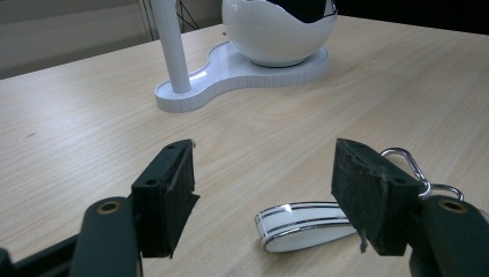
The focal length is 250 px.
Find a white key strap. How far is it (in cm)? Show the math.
Location: (306, 226)
Edges: (300, 202), (309, 246)
Size in the image = sqrt((309 - 300)^2 + (246 - 202)^2) = 45 px
True size ≈ 2.3 cm
Depth = focal length * true size / size in the image = 250 * 2.3 / 45 = 12.8 cm
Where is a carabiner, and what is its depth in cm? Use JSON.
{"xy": [412, 165], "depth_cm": 17.4}
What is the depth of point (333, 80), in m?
0.30
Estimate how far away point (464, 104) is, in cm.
25.0
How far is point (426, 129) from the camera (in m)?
0.22
